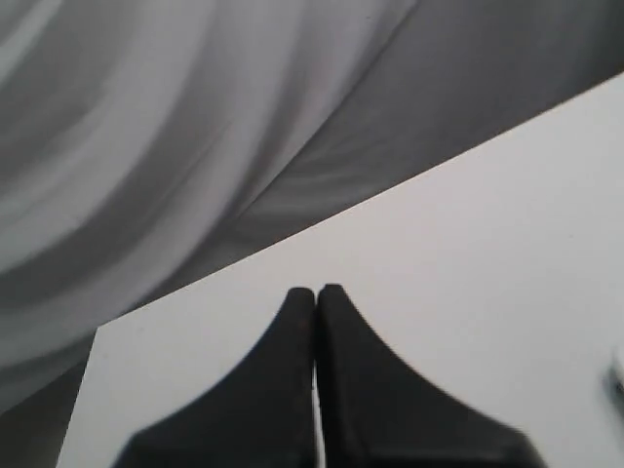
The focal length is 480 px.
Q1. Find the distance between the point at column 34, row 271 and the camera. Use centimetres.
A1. That's 107.4 centimetres.

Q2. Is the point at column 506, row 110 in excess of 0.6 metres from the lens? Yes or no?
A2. Yes.

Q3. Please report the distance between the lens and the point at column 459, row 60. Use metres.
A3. Looks like 1.127 metres.

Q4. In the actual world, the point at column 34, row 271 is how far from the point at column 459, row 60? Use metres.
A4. They're about 1.076 metres apart.

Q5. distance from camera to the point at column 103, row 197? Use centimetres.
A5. The depth is 103.0 centimetres.

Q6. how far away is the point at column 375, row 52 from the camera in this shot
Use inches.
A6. I'd estimate 41.4 inches.

